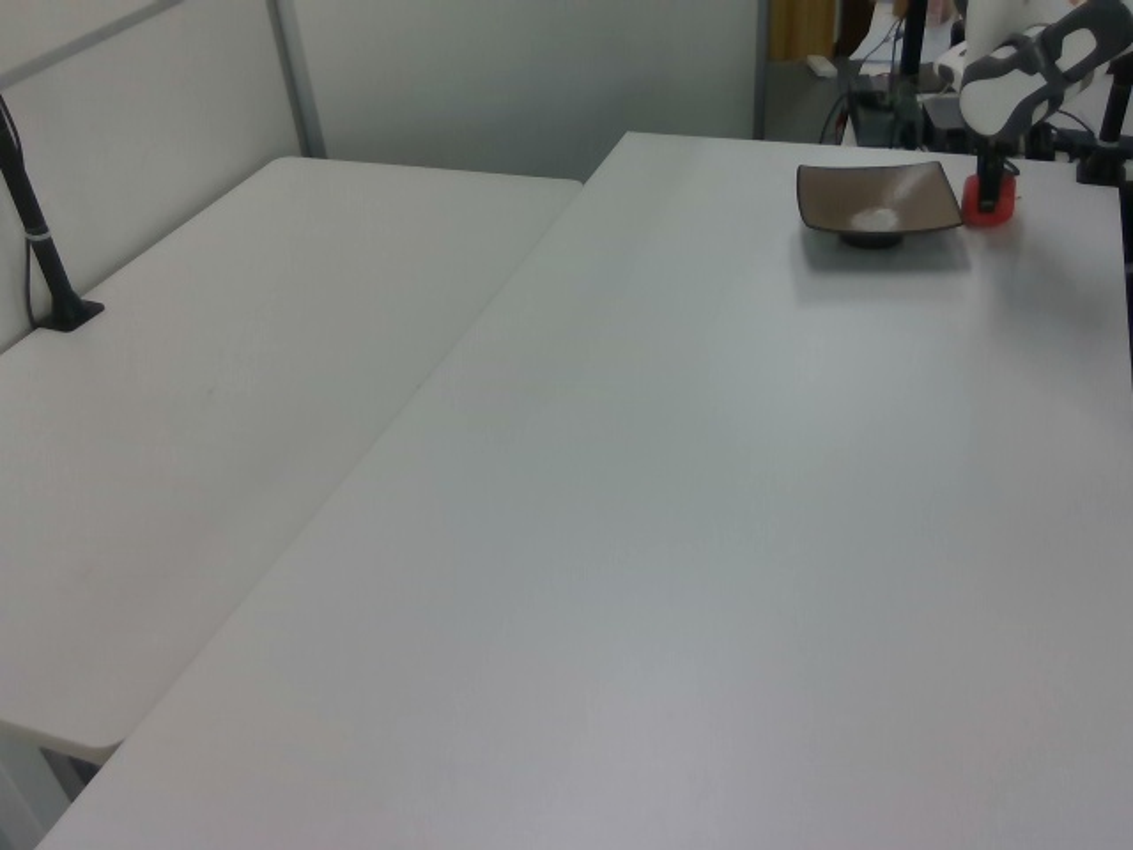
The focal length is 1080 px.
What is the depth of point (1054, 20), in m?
1.224
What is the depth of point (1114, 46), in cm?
106.8
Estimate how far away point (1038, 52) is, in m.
1.137
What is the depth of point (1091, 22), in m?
1.068
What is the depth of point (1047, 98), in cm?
116.4
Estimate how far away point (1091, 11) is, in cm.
106.5
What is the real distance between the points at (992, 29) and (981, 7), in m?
0.028
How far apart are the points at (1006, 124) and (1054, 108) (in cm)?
6.4
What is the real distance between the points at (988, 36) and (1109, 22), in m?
0.238
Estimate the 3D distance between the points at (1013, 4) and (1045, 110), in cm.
13.1
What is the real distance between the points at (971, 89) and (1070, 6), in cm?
14.4
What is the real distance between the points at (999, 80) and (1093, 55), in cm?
12.1
